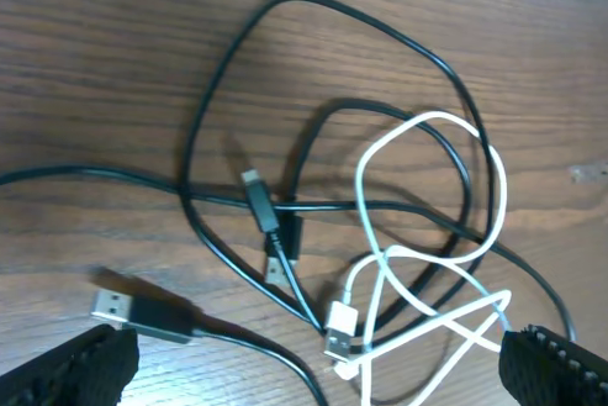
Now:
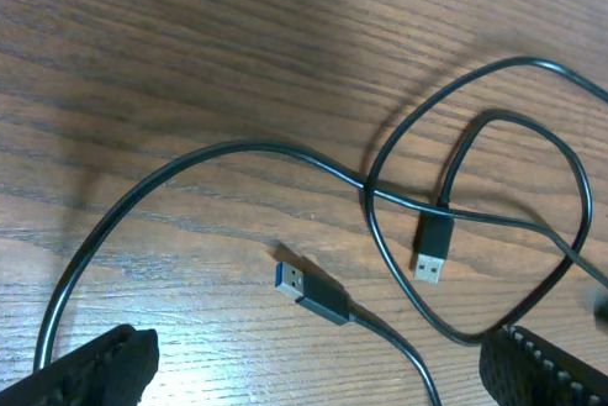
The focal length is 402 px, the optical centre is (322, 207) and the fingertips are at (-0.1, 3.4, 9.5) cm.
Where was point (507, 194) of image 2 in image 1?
[370, 177]
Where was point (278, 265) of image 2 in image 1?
[95, 295]
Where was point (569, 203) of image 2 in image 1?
[443, 176]
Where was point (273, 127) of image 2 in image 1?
[70, 148]
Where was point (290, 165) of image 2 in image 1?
[100, 186]
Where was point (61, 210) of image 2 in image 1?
out of view
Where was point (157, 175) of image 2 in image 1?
out of view
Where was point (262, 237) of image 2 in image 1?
[79, 267]
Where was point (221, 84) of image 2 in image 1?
out of view
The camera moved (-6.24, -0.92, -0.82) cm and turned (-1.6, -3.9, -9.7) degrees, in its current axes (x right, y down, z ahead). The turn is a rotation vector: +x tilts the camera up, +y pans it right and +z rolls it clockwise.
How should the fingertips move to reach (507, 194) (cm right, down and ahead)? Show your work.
Same point in image 1: (370, 177)
Lens distortion: small
Corrected for the turn = (370, 177) rotated by (1.6, 3.9, 9.7) degrees = (403, 176)
Parallax in x = 403 - 507 = -104 px
Pixels from centre = 403 - 322 = 81 px
Depth = (focal length × move right - pixels from centre × move ahead) / parallax = (402 × (-6.24) - 81 × (-0.82)) / (-104) = (-2508.48 - (-66.42)) / (-104) = -2442.06 / (-104) = 23.5 cm
Right of the camera = (x - centre x) × depth / focal length = (507 - 322) × 23.5 / 402 = 10.8 cm
Down from the camera = (y - centre y) × depth / focal length = (194 - 207) × 23.5 / 402 = -0.8 cm
Offset = (right, down, depth) - fingertips = (10.8, -0.8, 23.5) - (-0.1, 3.4, 9.5) = (10.9, -4.2, 14.0) cm
Between the fingers? no
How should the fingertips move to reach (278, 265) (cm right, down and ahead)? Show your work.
Same point in image 1: (95, 295)
Lens distortion: small
Corrected for the turn = (95, 295) rotated by (1.6, 3.9, 9.7) degrees = (121, 245)
Parallax in x = 121 - 278 = -157 px
Pixels from centre = 121 - 322 = -201 px
Depth = (focal length × move right - pixels from centre × move ahead) / parallax = (402 × (-6.24) - (-201) × (-0.82)) / (-157) = (-2508.48 - 164.82) / (-157) = -2673.3 / (-157) = 17.0 cm
Right of the camera = (x - centre x) × depth / focal length = (278 - 322) × 17.0 / 402 = -1.9 cm
Down from the camera = (y - centre y) × depth / focal length = (265 - 207) × 17.0 / 402 = 2.5 cm
Offset = (right, down, depth) - fingertips = (-1.9, 2.5, 17.0) - (-0.1, 3.4, 9.5) = (-1.8, -0.9, 7.5) cm
Between the fingers? no
